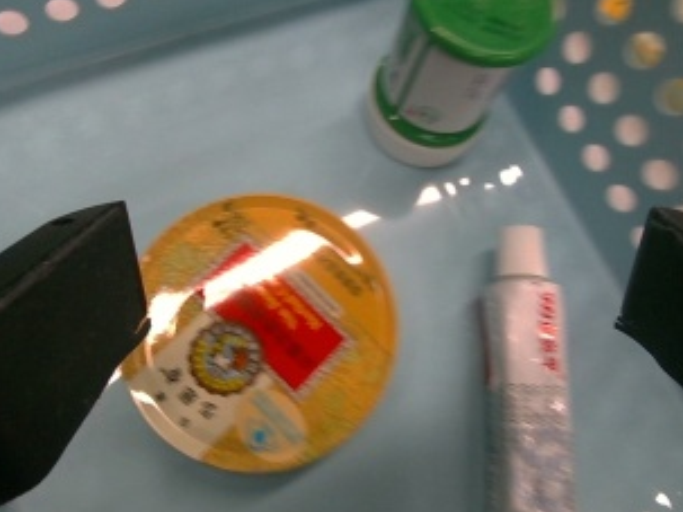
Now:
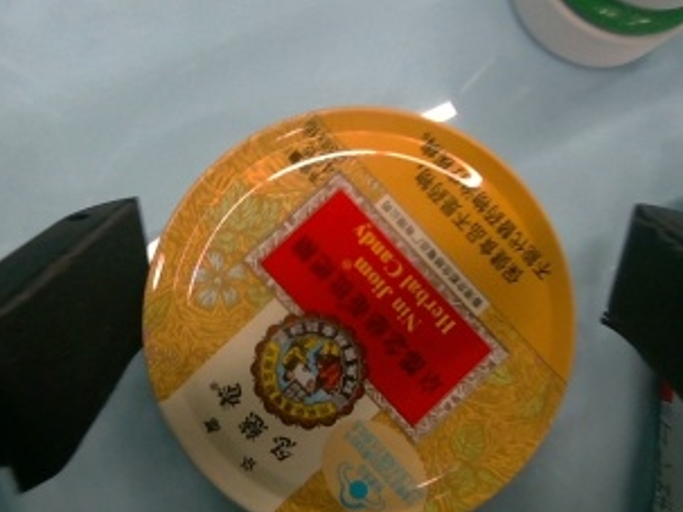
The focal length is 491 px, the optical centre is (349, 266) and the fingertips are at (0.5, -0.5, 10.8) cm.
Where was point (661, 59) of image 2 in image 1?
[470, 160]
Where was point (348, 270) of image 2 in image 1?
[250, 292]
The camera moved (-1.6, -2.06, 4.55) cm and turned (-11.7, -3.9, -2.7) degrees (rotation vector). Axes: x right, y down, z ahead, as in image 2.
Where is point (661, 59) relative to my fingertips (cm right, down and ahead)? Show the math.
Same point in image 1: (470, 160)
Lens distortion: small
Without the rotation = (470, 160) rotated by (11.7, 3.9, 2.7) degrees = (524, 53)
Disparity in x = 524 − 661 = -137 px
Pixels from centre = 524 − 349 = 175 px
Depth = (focal length × move right − pixels from centre × move ahead) ÷ disparity = (491 × (-1.6) − 175 × 4.55) ÷ (-137) = (-785.6 − 796.25) ÷ (-137) = -1581.85 ÷ (-137) = 11.5 cm
Right of the camera = (x − centre x) × depth ÷ focal length = (661 − 349) × 11.5 ÷ 491 = 7.3 cm
Down from the camera = (y − centre y) × depth ÷ focal length = (59 − 266) × 11.5 ÷ 491 = -4.8 cm
Offset = (right, down, depth) − fingertips = (7.3, -4.8, 11.5) − (0.5, -0.5, 10.8) = (6.8, -4.3, 0.7) cm
If I closed now, would that point be between the fingertips? no
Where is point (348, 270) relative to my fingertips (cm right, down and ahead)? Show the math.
Same point in image 1: (250, 292)
Lens distortion: small
Without the rotation = (250, 292) rotated by (11.7, 3.9, 2.7) degrees = (285, 187)
Disparity in y = 187 − 270 = -83 px
Pixels from centre = 187 − 266 = -79 px
Depth = (focal length × move down − pixels from centre × move ahead) ÷ disparity = (491 × (-2.06) − (-79) × 4.55) ÷ (-83) = (-1011.46 − (-359.45)) ÷ (-83) = -652.01 ÷ (-83) = 7.9 cm
Right of the camera = (x − centre x) × depth ÷ focal length = (348 − 349) × 7.9 ÷ 491 = 0.0 cm
Down from the camera = (y − centre y) × depth ÷ focal length = (270 − 266) × 7.9 ÷ 491 = 0.1 cm
Offset = (right, down, depth) − fingertips = (0.0, 0.1, 7.9) − (0.5, -0.5, 10.8) = (-0.5, 0.6, -2.9) cm
If I closed now, would that point be between the fingertips? maybe
